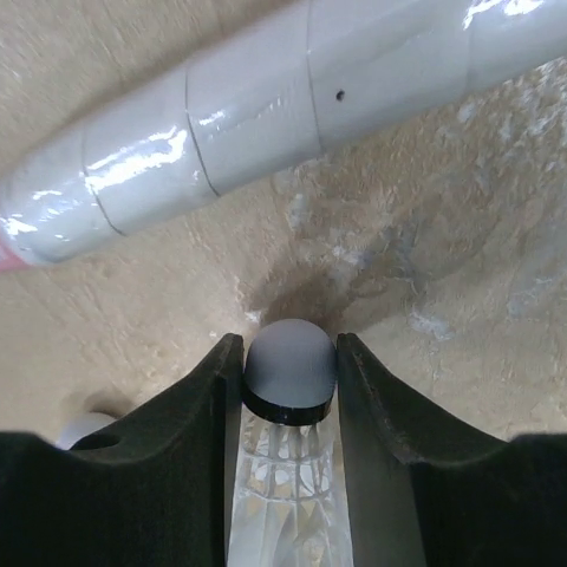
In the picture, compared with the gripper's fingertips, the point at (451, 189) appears higher.
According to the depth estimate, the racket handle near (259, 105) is 0.090 m from the camera.
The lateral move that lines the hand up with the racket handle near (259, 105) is 0.005 m to the left.
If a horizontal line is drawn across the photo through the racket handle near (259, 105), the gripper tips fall below it.
